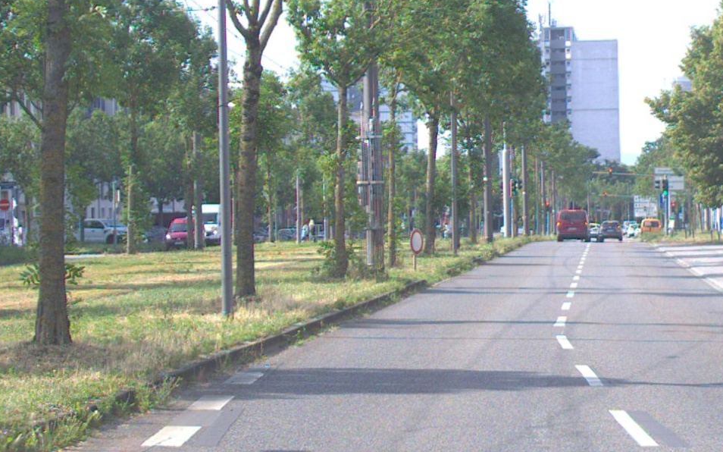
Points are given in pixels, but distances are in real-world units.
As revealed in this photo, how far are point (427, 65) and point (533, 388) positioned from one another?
90.5 ft

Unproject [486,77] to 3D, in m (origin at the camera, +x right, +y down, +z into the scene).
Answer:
(3.46, -4.06, 71.65)

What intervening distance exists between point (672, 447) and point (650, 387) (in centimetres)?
639

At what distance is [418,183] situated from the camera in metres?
61.7

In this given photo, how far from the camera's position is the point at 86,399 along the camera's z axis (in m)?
19.2

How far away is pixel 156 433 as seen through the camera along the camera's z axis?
18.5 m

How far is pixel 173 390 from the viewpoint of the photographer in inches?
824

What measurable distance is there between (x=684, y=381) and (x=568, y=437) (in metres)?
6.48

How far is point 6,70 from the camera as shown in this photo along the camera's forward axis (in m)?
64.1

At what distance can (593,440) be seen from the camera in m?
18.2

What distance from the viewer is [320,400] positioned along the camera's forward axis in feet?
72.1

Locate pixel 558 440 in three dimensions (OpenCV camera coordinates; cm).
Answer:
(137, 149, 1808)

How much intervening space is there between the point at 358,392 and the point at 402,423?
3.49 m

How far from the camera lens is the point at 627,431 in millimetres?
18781

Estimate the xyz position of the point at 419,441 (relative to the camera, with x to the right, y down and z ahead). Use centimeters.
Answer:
(40, 149, 1810)

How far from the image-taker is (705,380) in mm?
25052

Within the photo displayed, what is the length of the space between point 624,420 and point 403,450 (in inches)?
121
